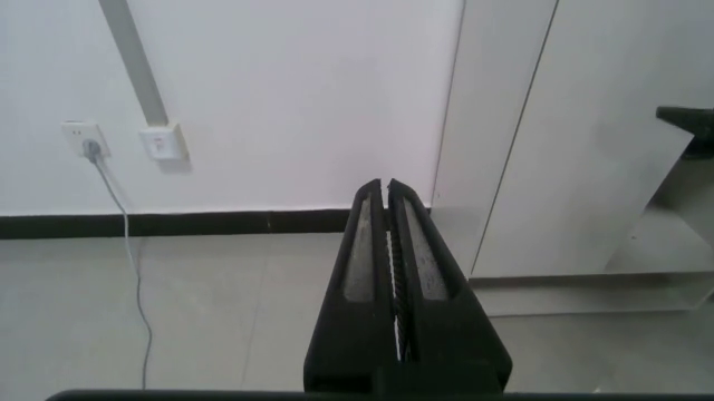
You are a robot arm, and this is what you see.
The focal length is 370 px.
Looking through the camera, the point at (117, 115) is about 58.6 centimeters away.
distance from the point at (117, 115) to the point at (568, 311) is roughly 84.2 centimeters
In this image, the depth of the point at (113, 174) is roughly 64.7 centimeters.
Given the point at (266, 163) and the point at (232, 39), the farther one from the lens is the point at (266, 163).
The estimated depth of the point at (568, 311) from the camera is 65.1 centimeters.
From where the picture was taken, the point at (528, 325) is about 63.1 centimeters away.
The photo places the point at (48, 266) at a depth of 68.1 centimeters.
